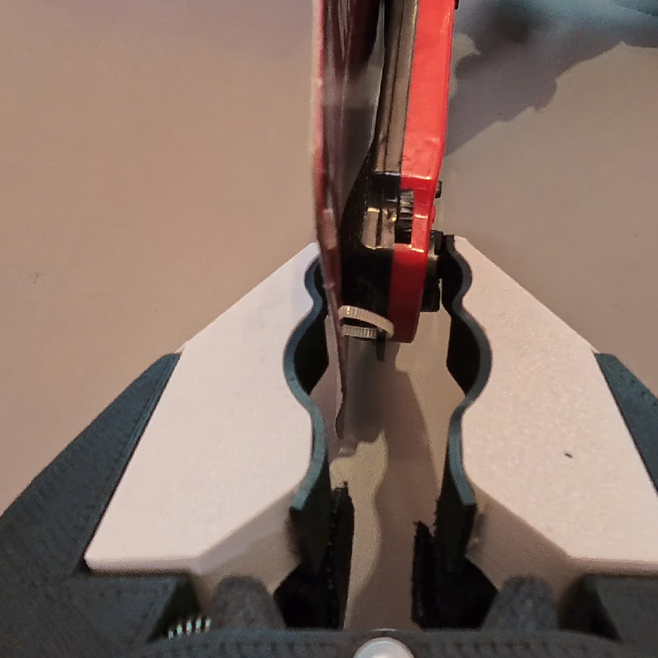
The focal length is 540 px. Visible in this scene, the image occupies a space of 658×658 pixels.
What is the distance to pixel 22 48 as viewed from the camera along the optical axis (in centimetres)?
24.8

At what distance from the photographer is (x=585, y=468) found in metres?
0.07

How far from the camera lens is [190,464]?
0.255 ft

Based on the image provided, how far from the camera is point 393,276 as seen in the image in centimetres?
12.4

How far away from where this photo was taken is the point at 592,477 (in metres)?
0.07

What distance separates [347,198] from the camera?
120 mm

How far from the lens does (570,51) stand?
28.7 centimetres

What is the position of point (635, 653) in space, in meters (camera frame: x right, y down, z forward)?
(0.031, 0.032, 0.053)

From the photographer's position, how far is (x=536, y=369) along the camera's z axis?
87 millimetres

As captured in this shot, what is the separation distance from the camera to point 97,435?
84mm
